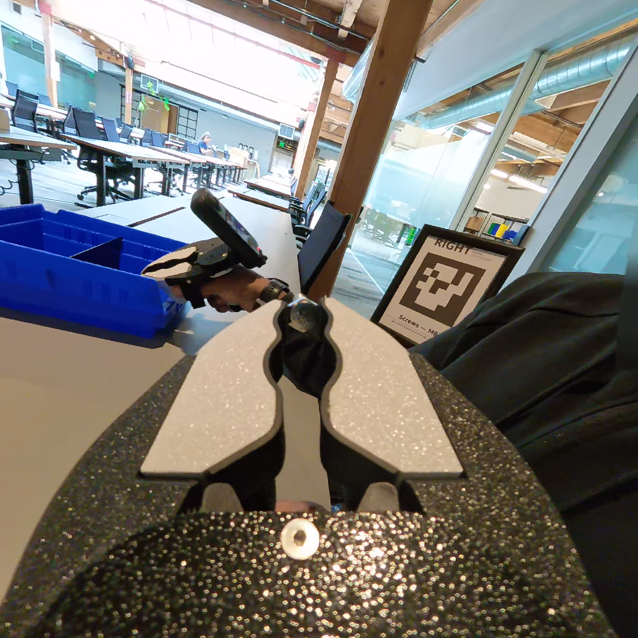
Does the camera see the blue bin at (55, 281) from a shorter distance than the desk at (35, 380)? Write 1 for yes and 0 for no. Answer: 0
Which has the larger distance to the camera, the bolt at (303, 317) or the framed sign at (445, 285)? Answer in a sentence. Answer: The framed sign is deeper.
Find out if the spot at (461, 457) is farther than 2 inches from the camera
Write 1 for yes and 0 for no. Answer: 1
